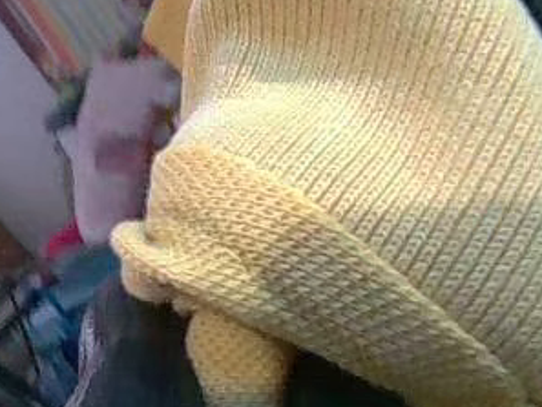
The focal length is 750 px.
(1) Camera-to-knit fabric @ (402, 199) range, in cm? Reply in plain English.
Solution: Depth: 6.8 cm.
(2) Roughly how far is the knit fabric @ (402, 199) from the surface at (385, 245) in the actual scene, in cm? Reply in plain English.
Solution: 0.5 cm or so.
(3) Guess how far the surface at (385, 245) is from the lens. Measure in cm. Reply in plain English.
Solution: That's 6.4 cm.
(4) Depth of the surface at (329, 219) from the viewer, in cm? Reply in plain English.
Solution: Estimated at 6.4 cm.
